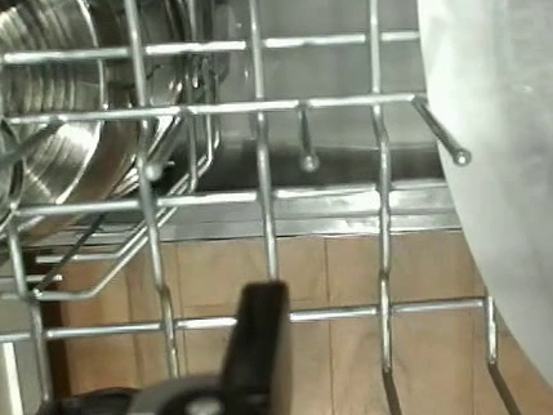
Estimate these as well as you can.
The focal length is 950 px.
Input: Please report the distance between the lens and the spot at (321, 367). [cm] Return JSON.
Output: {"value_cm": 102.3}
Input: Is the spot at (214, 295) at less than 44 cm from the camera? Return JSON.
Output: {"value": false}
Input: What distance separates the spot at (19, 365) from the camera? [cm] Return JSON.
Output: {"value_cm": 81.1}
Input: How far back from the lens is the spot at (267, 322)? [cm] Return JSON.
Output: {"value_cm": 13.9}
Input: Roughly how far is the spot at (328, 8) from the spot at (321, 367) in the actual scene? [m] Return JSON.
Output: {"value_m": 0.444}
